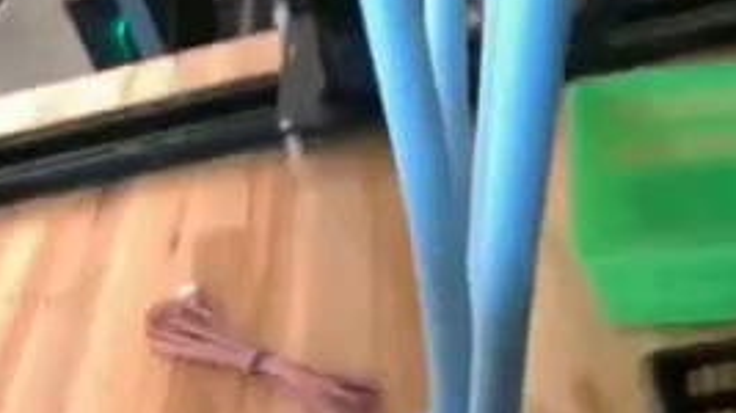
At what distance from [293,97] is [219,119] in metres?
0.078

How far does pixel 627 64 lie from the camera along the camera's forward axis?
64.9 cm

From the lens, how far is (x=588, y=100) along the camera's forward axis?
1.763ft

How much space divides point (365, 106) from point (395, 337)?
21.6 cm

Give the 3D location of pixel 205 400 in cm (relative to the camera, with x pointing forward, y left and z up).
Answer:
(48.3, 9.0, -10.8)

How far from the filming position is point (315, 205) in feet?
2.013

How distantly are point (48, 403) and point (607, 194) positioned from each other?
347 mm

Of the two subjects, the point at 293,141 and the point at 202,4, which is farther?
the point at 202,4

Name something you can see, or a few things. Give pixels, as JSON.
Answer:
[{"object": "pale blue cable", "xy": [469, 152]}]

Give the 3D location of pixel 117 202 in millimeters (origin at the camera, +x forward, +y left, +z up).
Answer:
(680, 191, 2)

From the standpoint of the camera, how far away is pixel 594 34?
2.101 feet

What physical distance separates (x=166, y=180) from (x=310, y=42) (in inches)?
6.00

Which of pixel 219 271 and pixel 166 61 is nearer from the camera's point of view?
pixel 219 271

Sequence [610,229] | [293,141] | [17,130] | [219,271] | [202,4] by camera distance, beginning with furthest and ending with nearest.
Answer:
[202,4] → [17,130] → [293,141] → [219,271] → [610,229]

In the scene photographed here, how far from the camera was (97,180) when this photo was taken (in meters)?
0.698

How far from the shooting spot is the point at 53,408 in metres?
0.504

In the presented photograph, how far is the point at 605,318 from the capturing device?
1.510ft

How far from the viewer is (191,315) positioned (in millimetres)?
538
